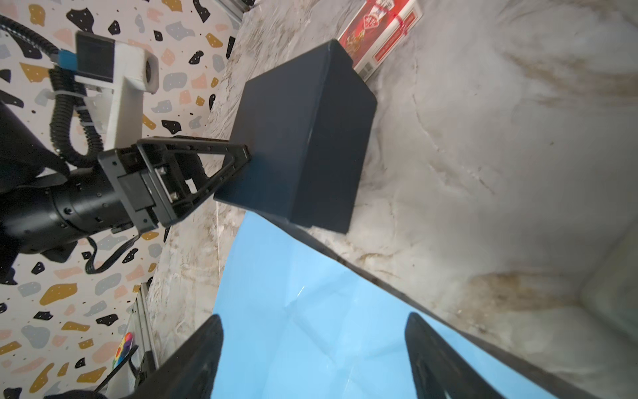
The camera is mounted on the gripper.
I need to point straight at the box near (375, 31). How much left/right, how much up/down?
right by 6.1 cm, up by 12.4 cm
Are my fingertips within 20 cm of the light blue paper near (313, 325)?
yes
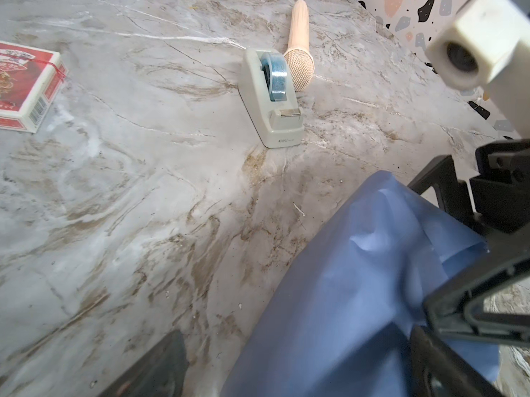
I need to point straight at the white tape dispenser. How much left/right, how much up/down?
left by 3.2 cm, up by 7.0 cm
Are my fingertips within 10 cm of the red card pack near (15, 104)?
no
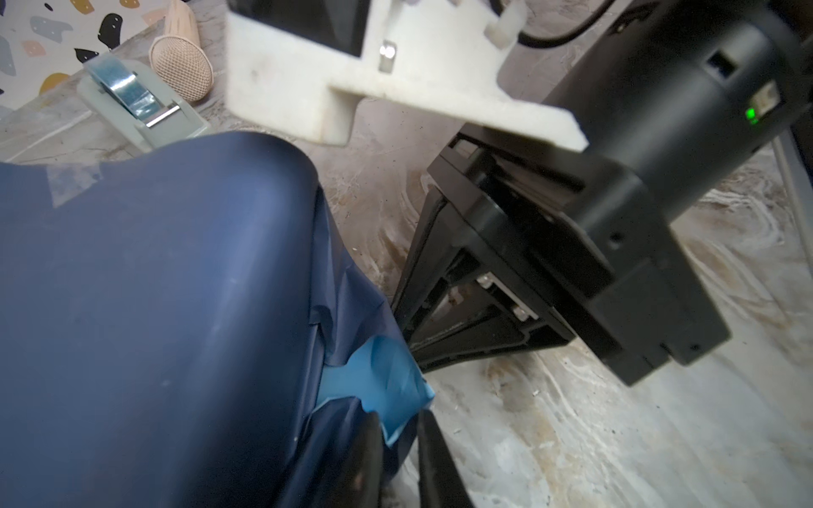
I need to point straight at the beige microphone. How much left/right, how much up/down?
left by 19.7 cm, up by 12.8 cm
